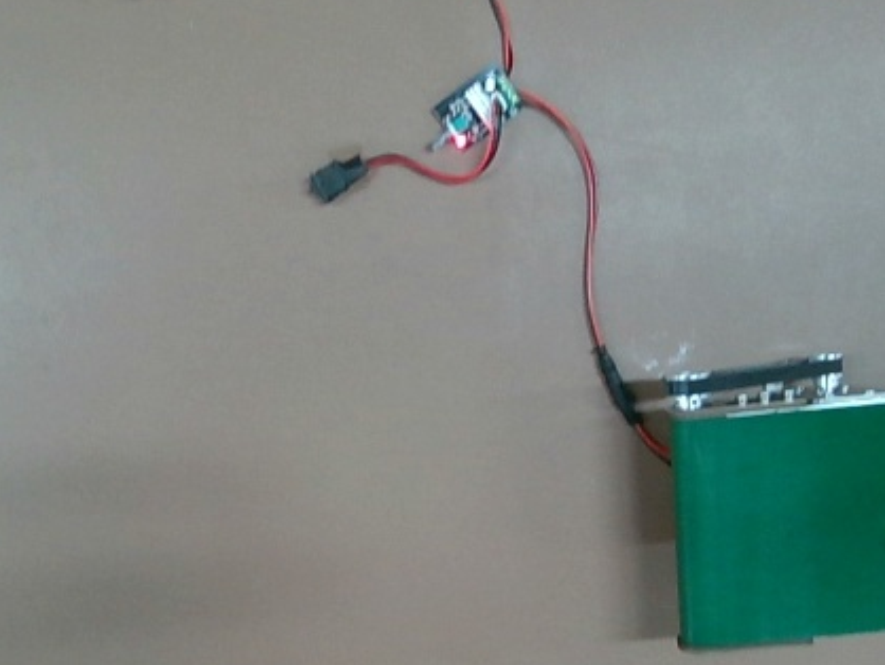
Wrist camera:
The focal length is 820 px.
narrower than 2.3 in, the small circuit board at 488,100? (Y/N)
Y

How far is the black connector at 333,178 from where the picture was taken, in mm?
541 mm

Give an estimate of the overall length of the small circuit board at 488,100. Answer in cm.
6.4 cm

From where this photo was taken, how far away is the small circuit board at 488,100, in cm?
53.3 cm

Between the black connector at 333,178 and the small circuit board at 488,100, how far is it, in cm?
11.3 cm

